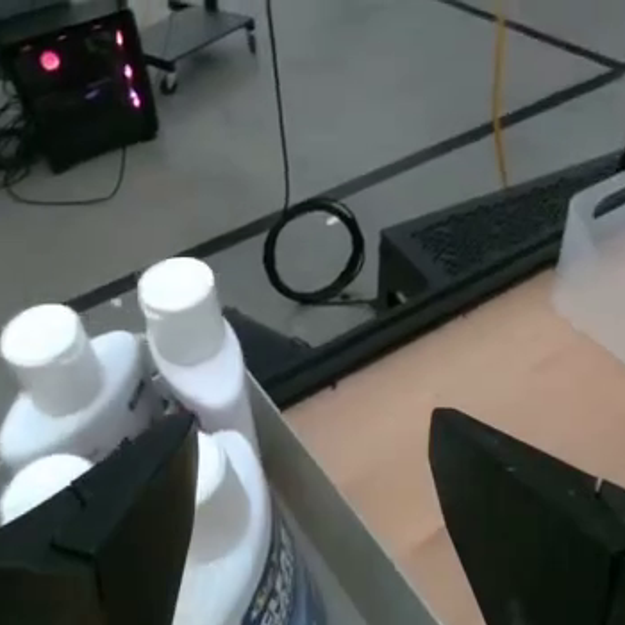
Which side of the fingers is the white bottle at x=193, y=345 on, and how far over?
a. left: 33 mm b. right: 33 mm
a. left: 33 mm
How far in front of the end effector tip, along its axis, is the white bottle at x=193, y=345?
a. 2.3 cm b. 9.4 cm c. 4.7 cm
b. 9.4 cm
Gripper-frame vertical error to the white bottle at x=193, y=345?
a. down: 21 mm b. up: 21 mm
a. down: 21 mm
